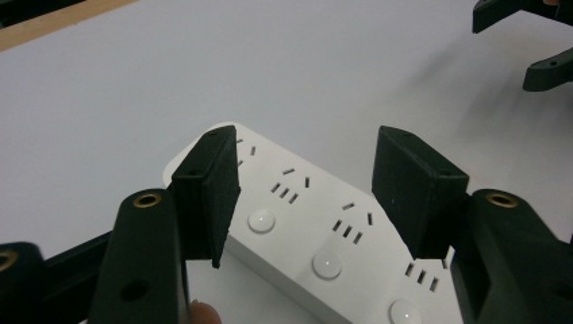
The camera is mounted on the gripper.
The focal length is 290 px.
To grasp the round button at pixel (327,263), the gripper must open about 15 millimeters.
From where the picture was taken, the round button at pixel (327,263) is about 150 millimeters away.
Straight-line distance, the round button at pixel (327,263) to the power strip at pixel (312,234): 18 millimeters.
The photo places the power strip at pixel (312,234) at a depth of 161 millimeters.
